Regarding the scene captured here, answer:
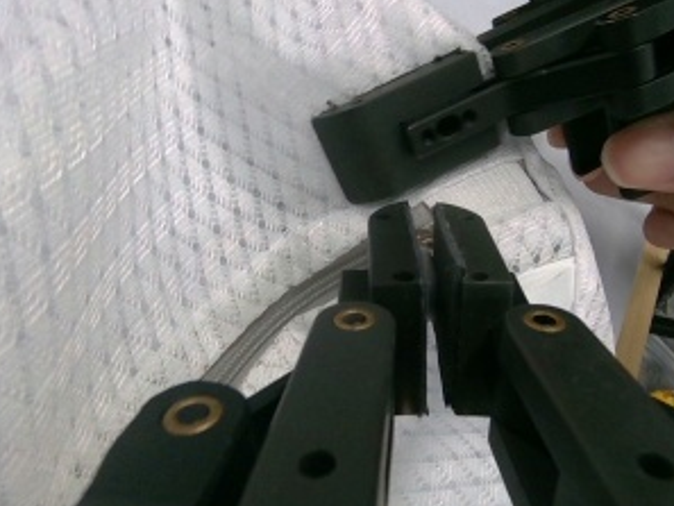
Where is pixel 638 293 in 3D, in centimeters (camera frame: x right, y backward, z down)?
(14.7, -22.5, 2.0)

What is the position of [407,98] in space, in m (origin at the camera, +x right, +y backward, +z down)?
(0.017, -0.115, -0.036)

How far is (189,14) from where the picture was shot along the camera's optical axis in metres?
0.14

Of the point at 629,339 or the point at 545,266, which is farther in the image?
the point at 629,339

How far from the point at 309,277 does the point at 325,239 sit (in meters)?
0.01

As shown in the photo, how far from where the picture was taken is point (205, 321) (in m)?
0.11

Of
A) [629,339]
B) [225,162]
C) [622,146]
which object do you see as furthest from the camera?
[629,339]

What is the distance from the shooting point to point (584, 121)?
140 millimetres

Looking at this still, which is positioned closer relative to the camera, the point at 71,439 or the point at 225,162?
the point at 71,439

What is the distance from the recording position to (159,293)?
124 mm

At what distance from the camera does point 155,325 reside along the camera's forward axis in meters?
0.12

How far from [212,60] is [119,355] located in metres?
0.08

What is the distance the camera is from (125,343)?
4.62 inches

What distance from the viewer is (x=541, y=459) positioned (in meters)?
0.07

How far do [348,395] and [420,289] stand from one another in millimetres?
29

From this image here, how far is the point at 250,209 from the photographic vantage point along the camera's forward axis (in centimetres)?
13.9

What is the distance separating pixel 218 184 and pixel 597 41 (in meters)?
0.10

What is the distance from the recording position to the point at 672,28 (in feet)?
0.32

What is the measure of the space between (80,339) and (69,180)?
0.130 feet

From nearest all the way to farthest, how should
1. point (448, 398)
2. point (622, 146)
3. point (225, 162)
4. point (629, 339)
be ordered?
point (448, 398) → point (622, 146) → point (225, 162) → point (629, 339)

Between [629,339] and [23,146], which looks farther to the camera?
[629,339]

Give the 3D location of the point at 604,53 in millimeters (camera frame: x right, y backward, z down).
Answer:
(58, -102, -44)

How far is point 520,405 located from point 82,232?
105 mm
